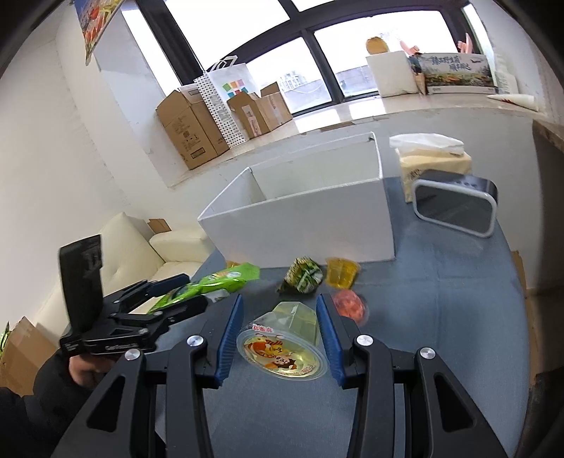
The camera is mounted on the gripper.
<question>Which of the two, the bench located at (441,334) or the white box located at (310,225), is further from the camera?
[A] the white box [B] the bench</question>
<answer>[A] the white box</answer>
<question>i need the depth for the green wrapper located at (303,274)
[A] 5.8 centimetres [B] 12.6 centimetres [C] 27.3 centimetres [D] 59.3 centimetres</question>
<answer>[C] 27.3 centimetres</answer>
<question>Determine whether pixel (134,197) is located at a distance greater than 200 centimetres from the camera.
[A] No [B] Yes</question>
<answer>[A] No</answer>
<question>Say the depth of pixel (261,69).
[A] 86.4 centimetres [B] 51.7 centimetres</question>
<answer>[A] 86.4 centimetres</answer>
<question>What's the length of the vector from the green wrapper located at (303,274) to the white box located at (310,225)?
[A] 6.2 centimetres [B] 4.2 centimetres</question>
<answer>[A] 6.2 centimetres</answer>
<question>Quick one: depth of pixel (325,407)?
[A] 23.7 centimetres [B] 15.9 centimetres</question>
<answer>[B] 15.9 centimetres</answer>
<question>Find the distance between pixel (344,169) and the camera.
[A] 39.5 centimetres [B] 25.6 centimetres [C] 10.8 centimetres [D] 16.7 centimetres</question>
<answer>[A] 39.5 centimetres</answer>
